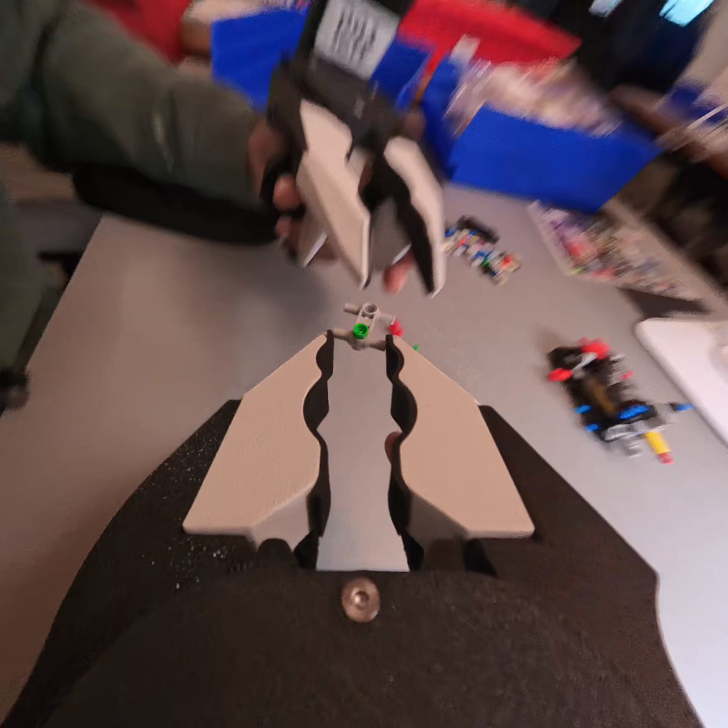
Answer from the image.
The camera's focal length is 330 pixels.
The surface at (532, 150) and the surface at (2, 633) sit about 0.628 meters from each other.
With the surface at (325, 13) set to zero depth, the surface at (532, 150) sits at 0.270 meters.
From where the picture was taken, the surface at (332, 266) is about 0.314 meters away.
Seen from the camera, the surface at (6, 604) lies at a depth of 0.136 meters.
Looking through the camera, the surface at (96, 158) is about 0.286 meters away.
